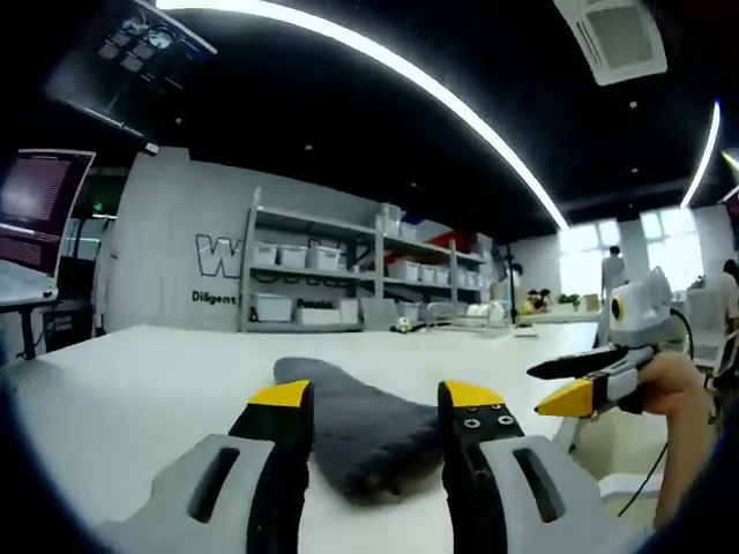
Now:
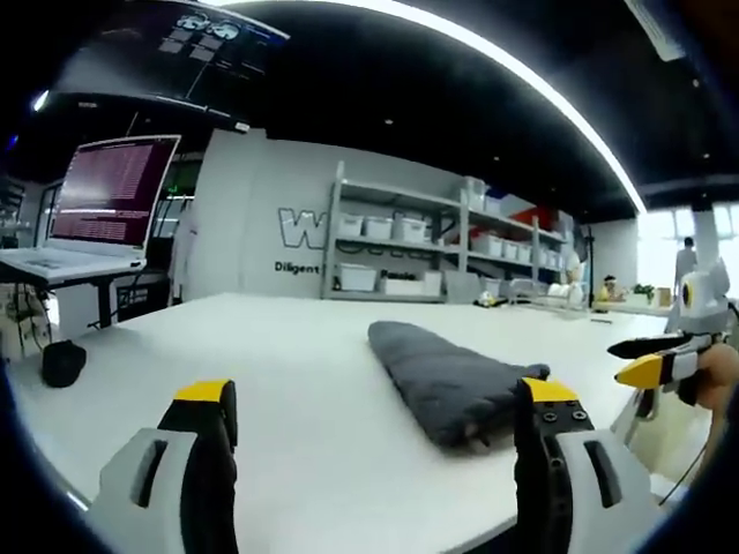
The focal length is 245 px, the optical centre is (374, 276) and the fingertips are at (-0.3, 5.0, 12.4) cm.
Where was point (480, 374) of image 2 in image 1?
[382, 417]
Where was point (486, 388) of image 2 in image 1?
[386, 436]
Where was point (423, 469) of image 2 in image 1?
[330, 521]
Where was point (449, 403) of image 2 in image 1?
[347, 453]
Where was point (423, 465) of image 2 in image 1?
[329, 517]
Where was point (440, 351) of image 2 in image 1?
[342, 391]
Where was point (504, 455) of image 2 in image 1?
[420, 498]
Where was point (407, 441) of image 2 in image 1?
[310, 493]
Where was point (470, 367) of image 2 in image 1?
[371, 410]
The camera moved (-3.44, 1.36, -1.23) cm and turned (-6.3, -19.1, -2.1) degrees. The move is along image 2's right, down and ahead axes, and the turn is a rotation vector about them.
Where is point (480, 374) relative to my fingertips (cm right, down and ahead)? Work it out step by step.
Same point in image 1: (382, 417)
Lens distortion: too large to triangulate
Depth by eye ≈ 21.0 cm
Right of the camera ≈ 10.4 cm
Down from the camera ≈ 9.6 cm
Offset = (right, down, depth) - fingertips = (10.4, 9.6, 21.0) - (-0.3, 5.0, 12.4) = (10.7, 4.6, 8.6) cm
Between the fingers? no
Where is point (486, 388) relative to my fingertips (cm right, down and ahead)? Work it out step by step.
Same point in image 1: (386, 436)
Lens distortion: too large to triangulate
Depth by eye ≈ 17.9 cm
Right of the camera ≈ 9.7 cm
Down from the camera ≈ 9.6 cm
Offset = (right, down, depth) - fingertips = (9.7, 9.6, 17.9) - (-0.3, 5.0, 12.4) = (10.0, 4.6, 5.5) cm
Between the fingers? no
